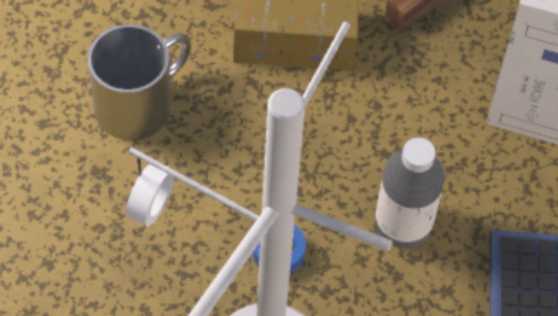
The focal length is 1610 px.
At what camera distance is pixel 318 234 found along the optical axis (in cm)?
162.1

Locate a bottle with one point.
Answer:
[409,194]

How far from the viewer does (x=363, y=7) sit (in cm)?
176.0

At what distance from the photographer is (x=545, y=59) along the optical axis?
5.121ft

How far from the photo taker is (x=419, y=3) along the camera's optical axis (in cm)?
172.5

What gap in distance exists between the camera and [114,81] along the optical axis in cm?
169.7

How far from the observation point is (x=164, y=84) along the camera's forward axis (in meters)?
1.614

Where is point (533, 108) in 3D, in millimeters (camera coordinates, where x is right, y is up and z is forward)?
(259, 50, 1640)

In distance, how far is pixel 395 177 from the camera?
1527mm

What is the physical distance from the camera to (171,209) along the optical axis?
162.9cm
